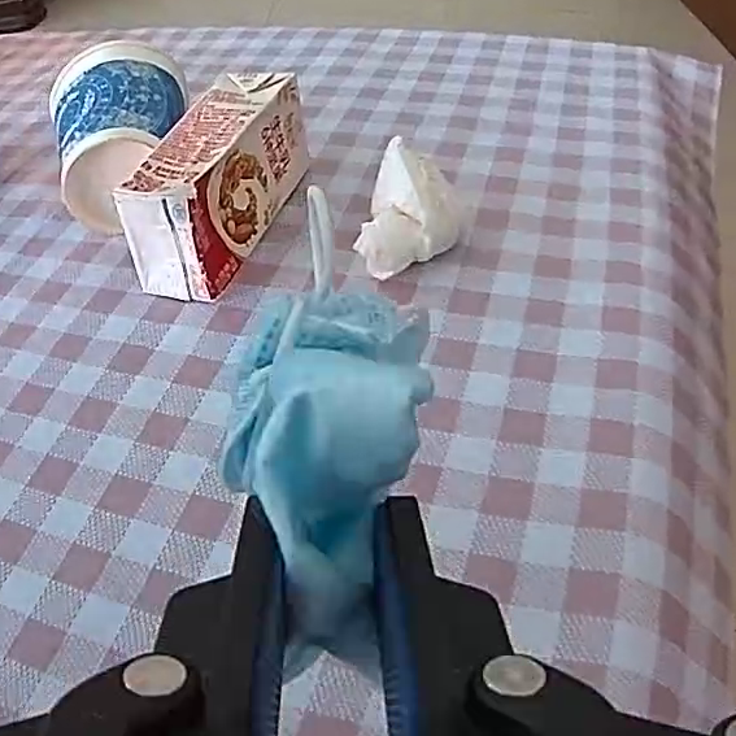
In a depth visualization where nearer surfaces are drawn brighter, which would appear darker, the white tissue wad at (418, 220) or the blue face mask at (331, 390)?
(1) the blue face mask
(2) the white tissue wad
2

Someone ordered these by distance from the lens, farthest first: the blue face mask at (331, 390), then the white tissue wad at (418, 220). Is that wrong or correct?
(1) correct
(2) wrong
2

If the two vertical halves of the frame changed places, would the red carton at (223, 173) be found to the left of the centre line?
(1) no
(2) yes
1

